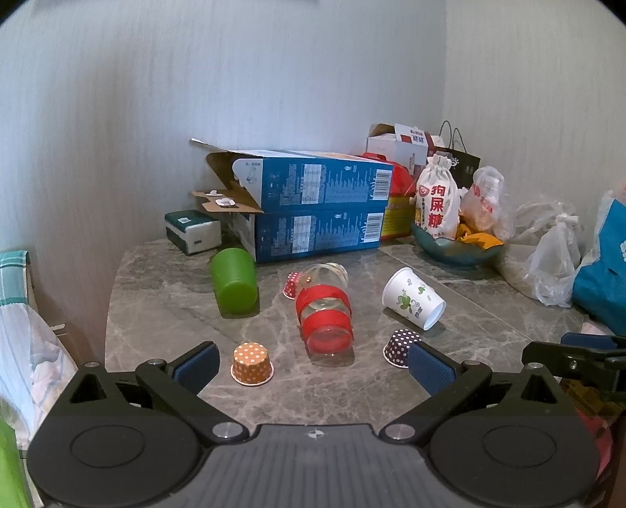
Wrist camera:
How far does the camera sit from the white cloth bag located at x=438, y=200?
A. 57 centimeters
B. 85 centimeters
A. 57 centimeters
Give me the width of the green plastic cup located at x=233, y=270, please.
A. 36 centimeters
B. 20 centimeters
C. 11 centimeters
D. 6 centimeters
D. 6 centimeters
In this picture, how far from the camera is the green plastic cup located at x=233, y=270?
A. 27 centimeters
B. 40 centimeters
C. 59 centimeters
B. 40 centimeters
